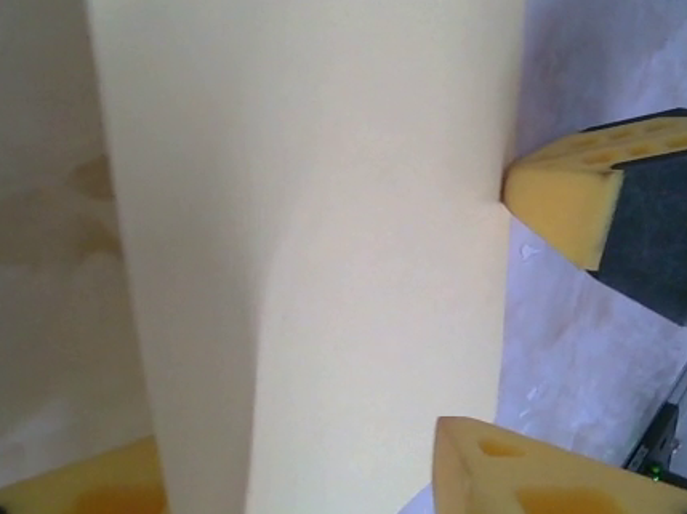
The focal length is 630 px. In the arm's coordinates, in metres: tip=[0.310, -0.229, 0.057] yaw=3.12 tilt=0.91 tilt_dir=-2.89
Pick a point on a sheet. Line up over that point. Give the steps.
Sheet: at (317, 149)
Going straight down, the gripper lands at: (173, 364)
Offset right in the picture ~ 0.041 m
Offset up in the picture ~ 0.037 m
Picture right, in the arm's axes = (cos(yaw), sin(yaw)) = (cos(3.12), sin(3.12)) = (-1.000, 0.022)
Picture up, in the arm's axes = (-sin(yaw), cos(yaw)) = (-0.022, -1.000)
Move = offset right * picture right + offset up * picture up = 0.041 * (-1.000, 0.022) + 0.037 * (-0.022, -1.000) = (-0.042, -0.036) m
Goal = tip + move = (0.310, -0.229) + (-0.042, -0.036) = (0.268, -0.265) m
Length of the move = sqrt((-0.042)**2 + (-0.036)**2) = 0.055 m
Already lined up (within 0.02 m)? 0.055 >= 0.02, so no
